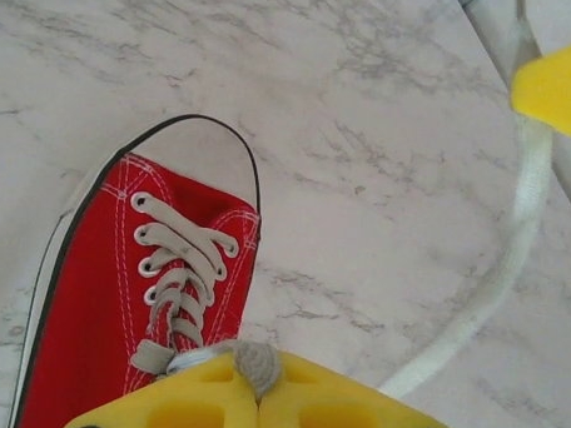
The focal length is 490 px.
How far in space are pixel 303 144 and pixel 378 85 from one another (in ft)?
0.514

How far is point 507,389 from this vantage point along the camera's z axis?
372 mm

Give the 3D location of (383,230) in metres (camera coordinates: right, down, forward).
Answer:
(0.073, 0.013, 0.370)

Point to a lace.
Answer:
(254, 363)

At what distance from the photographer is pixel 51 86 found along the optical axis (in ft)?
0.821

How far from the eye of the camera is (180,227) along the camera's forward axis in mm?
204

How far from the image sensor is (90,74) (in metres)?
0.270

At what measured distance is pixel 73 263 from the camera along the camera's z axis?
18.4 cm

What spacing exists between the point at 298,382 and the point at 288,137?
286mm

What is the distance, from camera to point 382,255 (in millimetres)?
355

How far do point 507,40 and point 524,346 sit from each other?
0.536 metres

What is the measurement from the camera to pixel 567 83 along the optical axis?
0.525 feet

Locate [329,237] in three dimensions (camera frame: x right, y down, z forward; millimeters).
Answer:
(29, 16, 330)

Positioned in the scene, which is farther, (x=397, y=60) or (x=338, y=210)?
(x=397, y=60)

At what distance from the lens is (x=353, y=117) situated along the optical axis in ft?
1.378

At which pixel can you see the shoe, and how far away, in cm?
(138, 303), 18.5 cm

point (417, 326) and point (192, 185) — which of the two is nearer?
point (192, 185)

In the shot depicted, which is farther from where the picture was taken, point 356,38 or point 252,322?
point 356,38

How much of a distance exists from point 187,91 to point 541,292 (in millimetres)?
384
